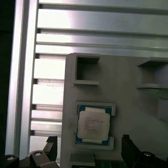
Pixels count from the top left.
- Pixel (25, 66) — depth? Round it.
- ~21cm
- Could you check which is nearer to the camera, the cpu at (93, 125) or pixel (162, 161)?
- Pixel (162, 161)
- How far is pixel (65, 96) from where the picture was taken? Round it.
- ~21cm
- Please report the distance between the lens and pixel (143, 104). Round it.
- ~21cm
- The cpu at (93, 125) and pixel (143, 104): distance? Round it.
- ~8cm
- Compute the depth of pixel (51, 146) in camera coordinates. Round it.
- ~12cm
